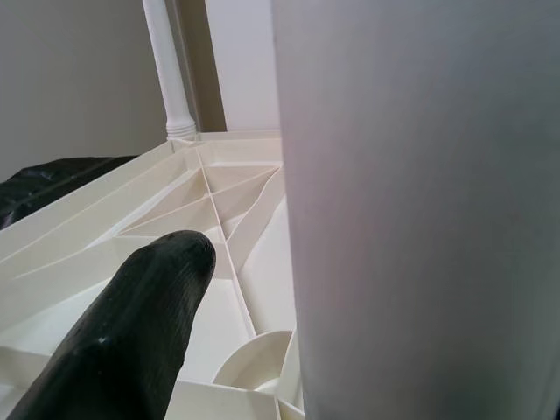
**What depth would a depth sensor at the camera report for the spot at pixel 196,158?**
24.9 inches

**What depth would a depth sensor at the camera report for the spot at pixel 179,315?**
2.9 inches

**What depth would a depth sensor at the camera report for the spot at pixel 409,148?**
2.0 inches

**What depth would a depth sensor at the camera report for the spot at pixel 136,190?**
20.1 inches

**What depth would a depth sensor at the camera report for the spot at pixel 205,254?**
3.4 inches

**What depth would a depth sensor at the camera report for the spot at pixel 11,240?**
13.5 inches

